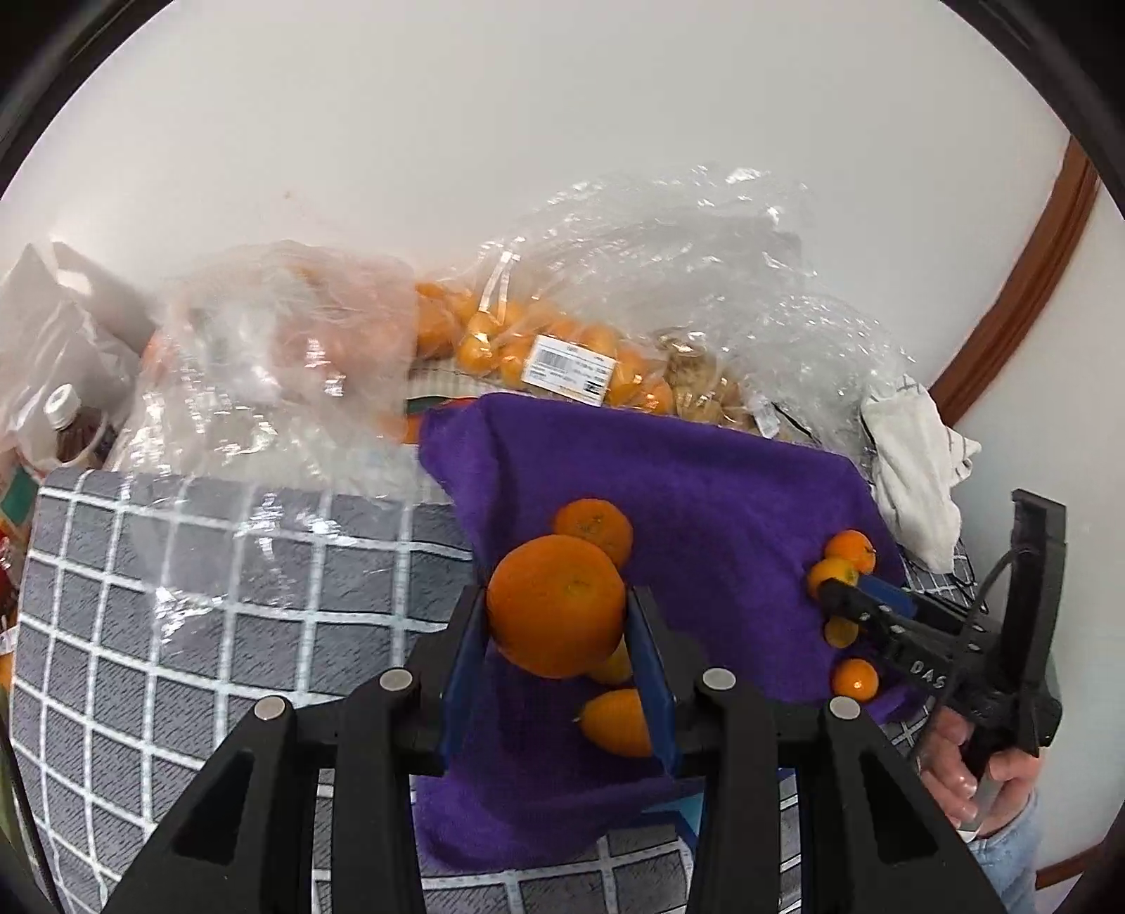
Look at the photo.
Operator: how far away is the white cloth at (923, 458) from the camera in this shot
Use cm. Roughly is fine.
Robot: About 32 centimetres.
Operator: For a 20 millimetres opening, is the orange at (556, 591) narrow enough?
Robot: No.
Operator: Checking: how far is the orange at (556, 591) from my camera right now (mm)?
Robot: About 107 millimetres.
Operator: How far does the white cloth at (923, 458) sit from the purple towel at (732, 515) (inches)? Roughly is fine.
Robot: About 10 inches.
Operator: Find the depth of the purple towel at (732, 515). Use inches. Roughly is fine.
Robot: About 11 inches.
